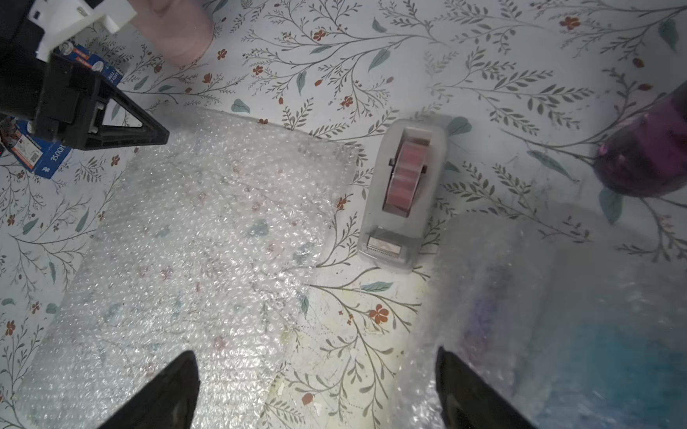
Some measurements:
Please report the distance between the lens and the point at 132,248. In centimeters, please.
Looks like 31.0 centimeters.
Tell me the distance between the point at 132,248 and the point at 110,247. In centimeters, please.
Roughly 3.8 centimeters in a straight line.
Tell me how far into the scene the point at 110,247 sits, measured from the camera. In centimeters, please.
Looks like 31.7 centimeters.
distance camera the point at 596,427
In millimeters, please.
Maybe 142 millimeters.
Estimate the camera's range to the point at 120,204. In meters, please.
About 0.333 meters from the camera.
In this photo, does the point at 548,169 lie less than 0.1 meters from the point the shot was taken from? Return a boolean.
false
